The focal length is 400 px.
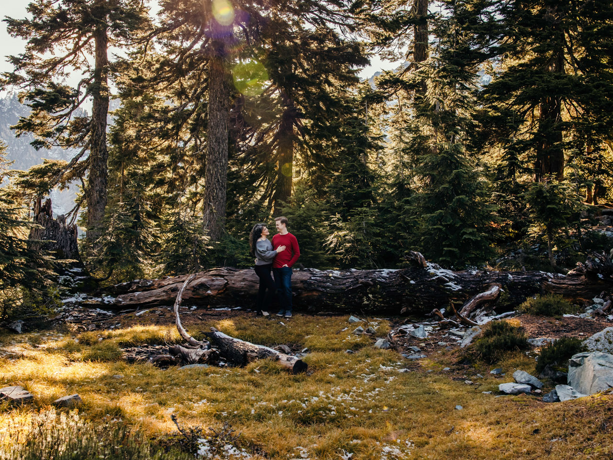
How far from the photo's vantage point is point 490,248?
42.2 feet

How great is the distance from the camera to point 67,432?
13.2ft

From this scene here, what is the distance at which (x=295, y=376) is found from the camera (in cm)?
697

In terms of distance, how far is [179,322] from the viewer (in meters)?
8.96

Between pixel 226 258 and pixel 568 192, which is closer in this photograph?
pixel 568 192

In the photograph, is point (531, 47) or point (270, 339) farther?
point (531, 47)

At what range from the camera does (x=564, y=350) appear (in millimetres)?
6126

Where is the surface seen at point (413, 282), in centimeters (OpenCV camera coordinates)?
(294, 145, 1087)

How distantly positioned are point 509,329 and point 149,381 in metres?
6.53

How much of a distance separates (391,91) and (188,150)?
10393 mm

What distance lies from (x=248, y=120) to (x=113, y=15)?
7254mm

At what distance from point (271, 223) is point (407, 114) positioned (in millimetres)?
7901

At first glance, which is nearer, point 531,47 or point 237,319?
point 237,319

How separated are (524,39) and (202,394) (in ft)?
58.0

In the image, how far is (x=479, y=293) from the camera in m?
10.4

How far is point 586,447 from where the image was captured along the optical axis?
3.71 metres

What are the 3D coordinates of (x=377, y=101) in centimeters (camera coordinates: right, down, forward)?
(341, -609, 1917)

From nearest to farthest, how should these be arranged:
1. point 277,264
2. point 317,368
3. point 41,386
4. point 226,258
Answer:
1. point 41,386
2. point 317,368
3. point 277,264
4. point 226,258

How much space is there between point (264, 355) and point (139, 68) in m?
14.9

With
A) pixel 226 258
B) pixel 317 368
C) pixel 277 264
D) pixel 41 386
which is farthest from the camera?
pixel 226 258

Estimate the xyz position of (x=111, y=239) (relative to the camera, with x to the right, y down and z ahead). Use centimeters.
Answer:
(-634, 32, 1328)

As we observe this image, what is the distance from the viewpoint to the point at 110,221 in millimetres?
13372

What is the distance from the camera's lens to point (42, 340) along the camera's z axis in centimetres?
846
